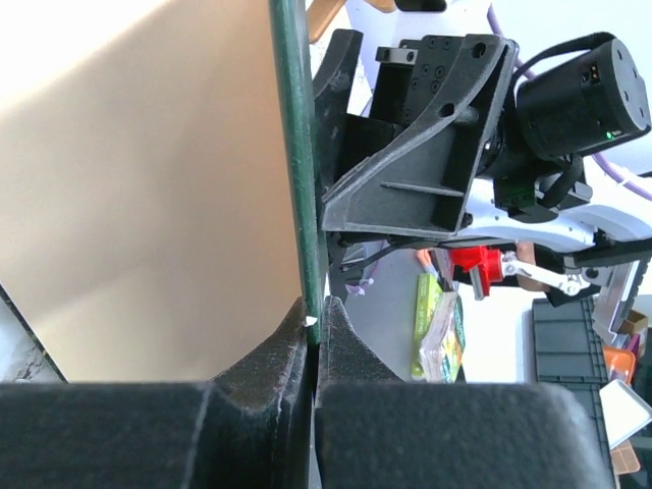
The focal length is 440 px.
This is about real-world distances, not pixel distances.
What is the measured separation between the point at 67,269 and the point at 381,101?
0.686 feet

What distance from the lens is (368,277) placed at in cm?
59.5

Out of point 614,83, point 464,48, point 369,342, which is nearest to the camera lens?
point 464,48

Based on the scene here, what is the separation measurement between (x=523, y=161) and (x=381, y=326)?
1.241 ft

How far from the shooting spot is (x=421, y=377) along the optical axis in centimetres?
74.2

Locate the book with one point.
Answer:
(292, 153)

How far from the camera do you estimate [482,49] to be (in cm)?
21.2

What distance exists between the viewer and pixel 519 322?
8.779 feet

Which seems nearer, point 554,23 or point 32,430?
point 32,430

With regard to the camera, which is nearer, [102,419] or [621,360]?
[102,419]

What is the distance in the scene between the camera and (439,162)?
0.228 metres

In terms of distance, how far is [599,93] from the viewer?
25.0 centimetres

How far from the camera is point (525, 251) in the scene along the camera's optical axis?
4.658 ft

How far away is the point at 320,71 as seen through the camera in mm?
285

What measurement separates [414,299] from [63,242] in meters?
0.658

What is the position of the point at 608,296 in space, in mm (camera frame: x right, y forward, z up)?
(475, 717, -88)

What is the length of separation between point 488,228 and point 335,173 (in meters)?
0.231

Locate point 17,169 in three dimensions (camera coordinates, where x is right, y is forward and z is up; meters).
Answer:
(-0.150, 0.219, 0.036)
